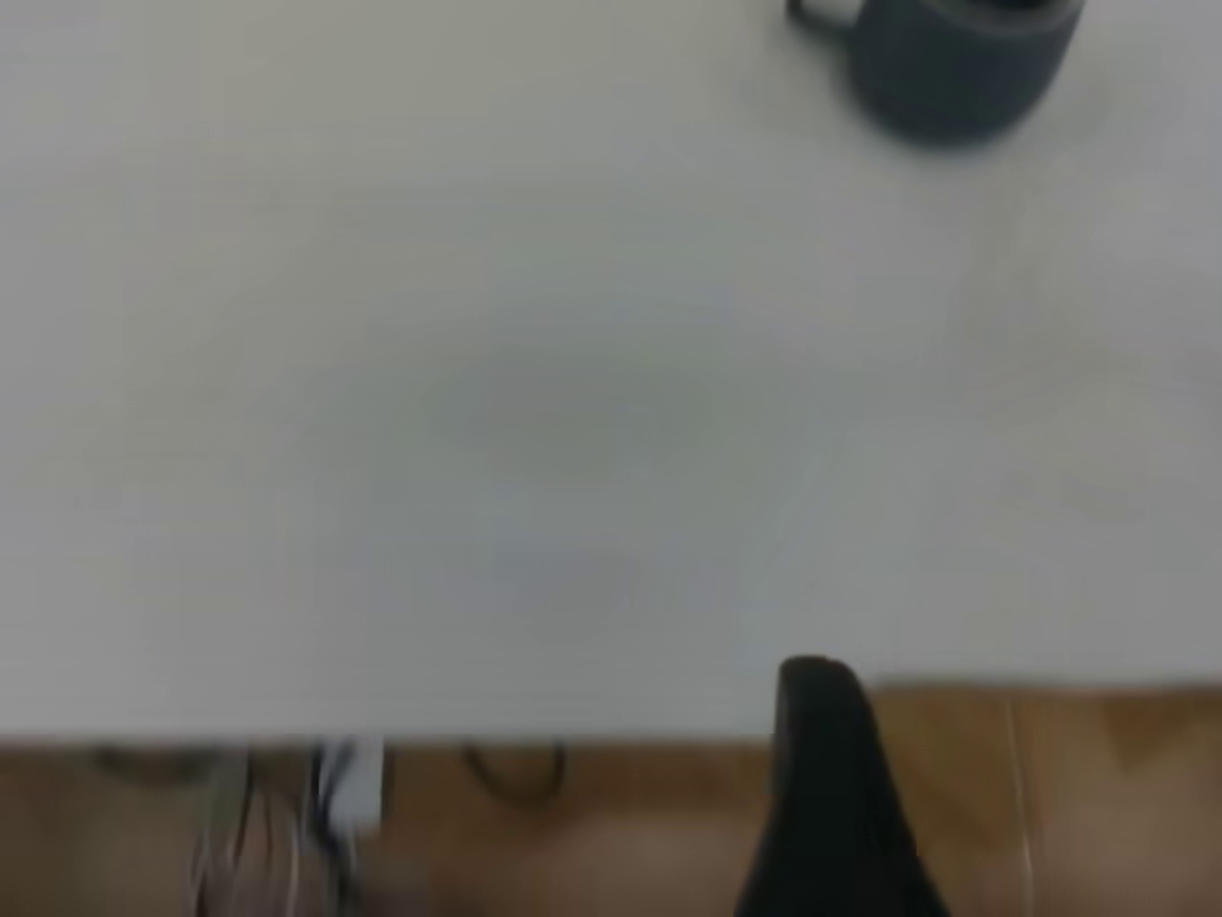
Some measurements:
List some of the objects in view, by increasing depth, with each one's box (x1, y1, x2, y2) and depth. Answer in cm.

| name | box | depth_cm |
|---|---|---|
| dark gray mug | [789, 0, 1085, 143] | 50.5 |
| black cable | [306, 743, 359, 913] | 129.2 |
| black cable | [462, 743, 569, 810] | 130.3 |

